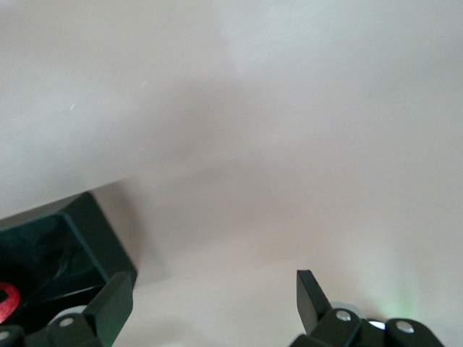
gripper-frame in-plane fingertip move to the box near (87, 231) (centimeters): left 24 / down 8
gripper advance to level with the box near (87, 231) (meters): 0.32
